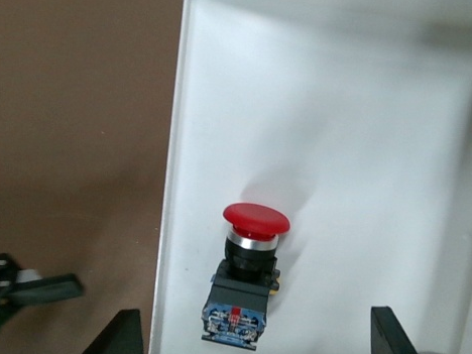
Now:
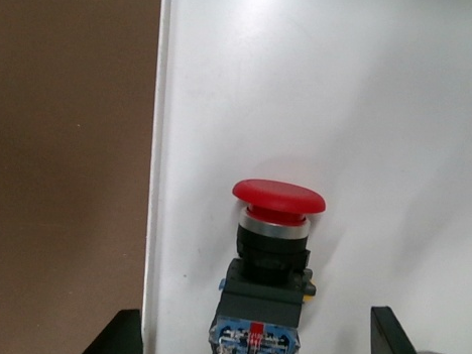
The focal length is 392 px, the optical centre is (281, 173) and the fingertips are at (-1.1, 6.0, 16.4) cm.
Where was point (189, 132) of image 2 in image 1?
[194, 164]
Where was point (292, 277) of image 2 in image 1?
[264, 276]
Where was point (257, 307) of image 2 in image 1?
[236, 296]
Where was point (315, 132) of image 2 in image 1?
[288, 168]
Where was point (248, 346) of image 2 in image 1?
[229, 323]
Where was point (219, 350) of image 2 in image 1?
[208, 325]
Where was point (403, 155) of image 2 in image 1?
[354, 189]
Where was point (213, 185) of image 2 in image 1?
[210, 203]
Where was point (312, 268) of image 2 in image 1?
[280, 269]
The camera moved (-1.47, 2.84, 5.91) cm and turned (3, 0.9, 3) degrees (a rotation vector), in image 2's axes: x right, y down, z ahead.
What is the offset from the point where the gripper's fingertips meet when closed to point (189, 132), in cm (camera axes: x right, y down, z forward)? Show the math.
In image 1: (194, 164)
Lens distortion: small
Without the rotation = (194, 164) rotated by (-3, -0.9, -3) degrees = (188, 189)
Parallax in y = 189 - 132 = 57 px
Pixels from centre = 189 - 173 = 16 px
Depth = (focal length * move down - pixels from centre * move ahead) / parallax = (392 * 2.84 - 16 * 5.91) / 57 = (1113.28 - 94.56) / 57 = 1018.72 / 57 = 17.9 cm
Right of the camera = (x - centre x) * depth / focal length = (189 - 281) * 17.9 / 392 = -4.2 cm
Down from the camera = (y - centre y) * depth / focal length = (132 - 173) * 17.9 / 392 = -1.9 cm
Offset = (right, down, depth) - fingertips = (-4.2, -1.9, 17.9) - (-1.1, 6.0, 16.4) = (-3.1, -7.9, 1.5) cm
Between the fingers? no
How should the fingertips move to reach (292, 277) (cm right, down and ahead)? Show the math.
In image 1: (264, 276)
Lens distortion: small
Without the rotation = (264, 276) rotated by (-3, -0.9, -3) degrees = (264, 299)
Parallax in x = 264 - 292 = -28 px
Pixels from centre = 264 - 281 = -17 px
Depth = (focal length * move right - pixels from centre * move ahead) / parallax = (392 * (-1.47) - (-17) * 5.91) / (-28) = (-576.24 - (-100.47)) / (-28) = -475.77 / (-28) = 17.0 cm
Right of the camera = (x - centre x) * depth / focal length = (292 - 281) * 17.0 / 392 = 0.5 cm
Down from the camera = (y - centre y) * depth / focal length = (277 - 173) * 17.0 / 392 = 4.5 cm
Offset = (right, down, depth) - fingertips = (0.5, 4.5, 17.0) - (-1.1, 6.0, 16.4) = (1.6, -1.5, 0.6) cm
Between the fingers? maybe
